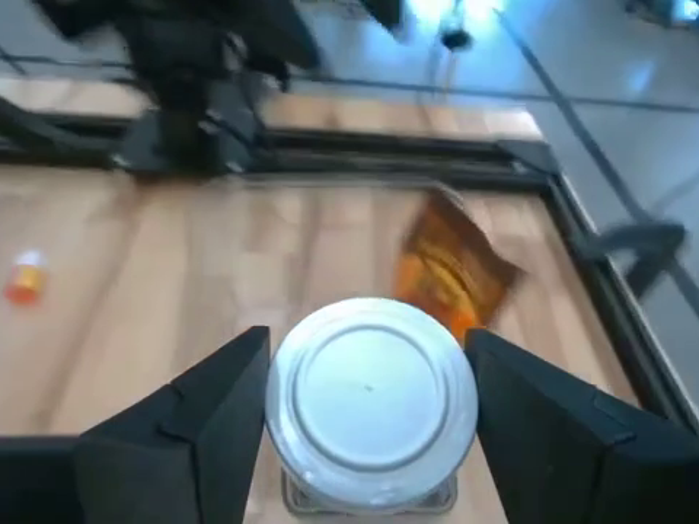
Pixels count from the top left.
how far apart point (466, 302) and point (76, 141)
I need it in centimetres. About 40.1 cm.
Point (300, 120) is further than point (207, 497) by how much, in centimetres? About 48.8 cm.
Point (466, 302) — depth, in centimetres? About 26.3 cm.
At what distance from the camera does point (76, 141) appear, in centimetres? About 44.6 cm.
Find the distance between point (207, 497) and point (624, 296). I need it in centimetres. About 39.1 cm.
